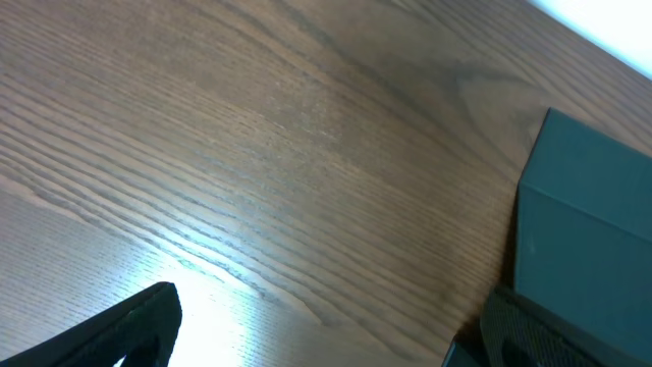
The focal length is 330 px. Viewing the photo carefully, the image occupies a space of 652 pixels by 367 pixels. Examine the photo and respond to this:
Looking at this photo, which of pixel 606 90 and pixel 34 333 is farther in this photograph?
pixel 606 90

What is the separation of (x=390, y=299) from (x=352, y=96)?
18.9 cm

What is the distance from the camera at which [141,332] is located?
78mm

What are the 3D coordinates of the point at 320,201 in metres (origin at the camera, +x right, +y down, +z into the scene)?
(-0.007, 0.015, 0.294)

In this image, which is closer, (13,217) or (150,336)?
(150,336)

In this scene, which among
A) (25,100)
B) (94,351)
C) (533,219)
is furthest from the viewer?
(533,219)

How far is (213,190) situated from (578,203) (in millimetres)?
350

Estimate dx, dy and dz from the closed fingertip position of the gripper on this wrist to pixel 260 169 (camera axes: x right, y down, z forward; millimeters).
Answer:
(-58, -46, 191)

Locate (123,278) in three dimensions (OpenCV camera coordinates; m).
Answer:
(-0.173, 0.079, 0.277)

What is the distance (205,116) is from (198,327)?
0.599 feet

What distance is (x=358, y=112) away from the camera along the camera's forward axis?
294 millimetres

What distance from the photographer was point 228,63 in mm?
277

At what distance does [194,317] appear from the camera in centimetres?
28.6

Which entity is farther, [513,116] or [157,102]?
[513,116]

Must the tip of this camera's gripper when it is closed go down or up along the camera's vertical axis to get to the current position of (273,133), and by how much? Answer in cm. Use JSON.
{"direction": "up", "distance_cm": 7.8}

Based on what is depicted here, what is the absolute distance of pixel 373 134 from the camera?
0.972 feet

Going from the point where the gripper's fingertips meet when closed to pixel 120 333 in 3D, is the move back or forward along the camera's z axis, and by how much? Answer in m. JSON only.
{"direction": "back", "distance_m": 0.025}

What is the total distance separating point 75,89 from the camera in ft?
0.864

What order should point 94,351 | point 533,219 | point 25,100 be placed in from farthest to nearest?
1. point 533,219
2. point 25,100
3. point 94,351

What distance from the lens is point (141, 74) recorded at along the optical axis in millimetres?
269

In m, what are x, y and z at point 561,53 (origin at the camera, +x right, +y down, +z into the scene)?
(0.225, -0.126, 0.315)

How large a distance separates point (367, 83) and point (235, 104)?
11.6 cm

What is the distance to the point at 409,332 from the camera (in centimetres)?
31.2

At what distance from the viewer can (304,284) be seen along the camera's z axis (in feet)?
0.973

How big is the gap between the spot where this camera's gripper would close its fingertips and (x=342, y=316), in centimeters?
22.6

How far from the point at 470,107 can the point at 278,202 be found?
0.644 feet
